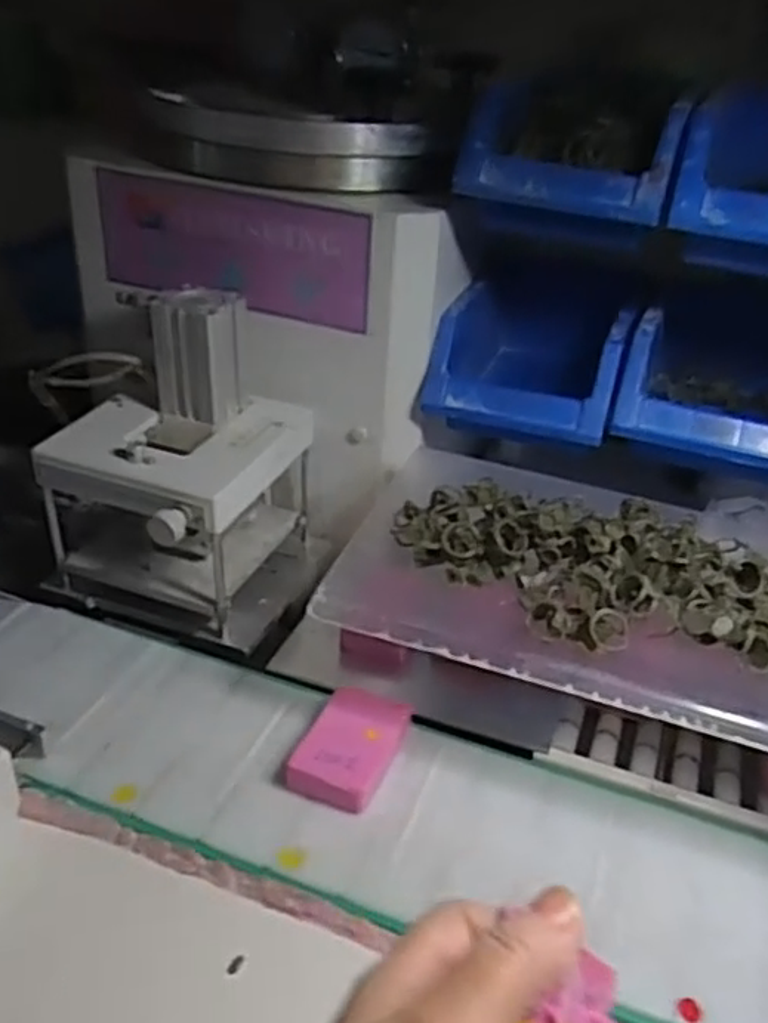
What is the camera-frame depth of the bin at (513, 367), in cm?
63.5
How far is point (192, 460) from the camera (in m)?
0.488
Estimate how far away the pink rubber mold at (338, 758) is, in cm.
47.3
